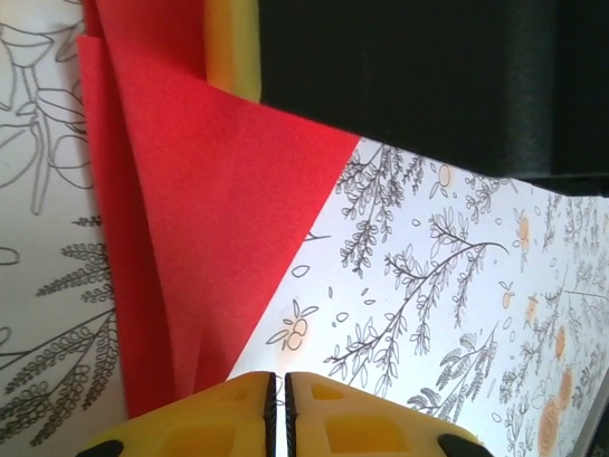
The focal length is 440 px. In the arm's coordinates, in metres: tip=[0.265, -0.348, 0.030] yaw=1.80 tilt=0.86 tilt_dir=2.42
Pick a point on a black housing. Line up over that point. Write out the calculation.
Black housing: pixel (415, 63)
Spot straight below the gripper: (239, 374)
Offset right in the picture: about -0.017 m, ignoring height (the point only appears right of the landing spot because of the viewpoint)
Offset up in the picture: about 0.055 m
Picture right, in the arm's axes = (cos(yaw), sin(yaw)) = (cos(1.80), sin(1.80)) = (-0.227, 0.974)
Picture up, in the arm's axes = (-sin(yaw), cos(yaw)) = (-0.974, -0.227)
Move = offset right * picture right + offset up * picture up = -0.017 * (-0.227, 0.974) + 0.055 * (-0.974, -0.227) = (-0.050, -0.029) m
Target = tip + move = (0.265, -0.348) + (-0.050, -0.029) = (0.215, -0.377) m
Length of the move = sqrt((-0.050)^2 + (-0.029)^2) = 0.058 m
Already lined up (within 0.02 m)? 0.058 >= 0.02, so no
